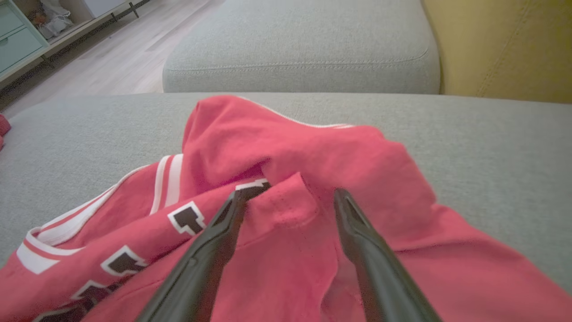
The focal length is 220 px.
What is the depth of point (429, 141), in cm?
17.3
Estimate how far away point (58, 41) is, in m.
1.563
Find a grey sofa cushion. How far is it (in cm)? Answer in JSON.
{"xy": [346, 46], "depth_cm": 35.7}
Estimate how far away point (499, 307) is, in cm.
9.2
